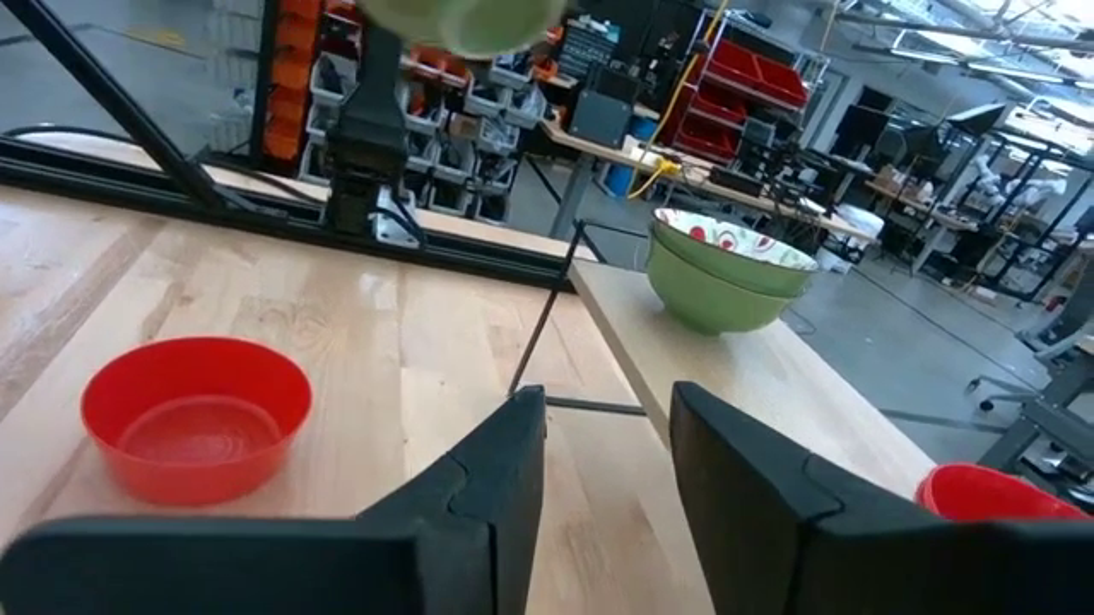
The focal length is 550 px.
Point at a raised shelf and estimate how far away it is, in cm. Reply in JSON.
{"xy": [770, 402], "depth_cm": 34.5}
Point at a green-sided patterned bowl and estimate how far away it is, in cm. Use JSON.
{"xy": [734, 270], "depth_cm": 33.4}
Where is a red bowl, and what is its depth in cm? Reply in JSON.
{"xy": [197, 419], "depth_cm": 36.6}
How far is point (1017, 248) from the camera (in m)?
4.675
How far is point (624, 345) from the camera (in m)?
0.346
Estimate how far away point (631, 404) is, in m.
0.561
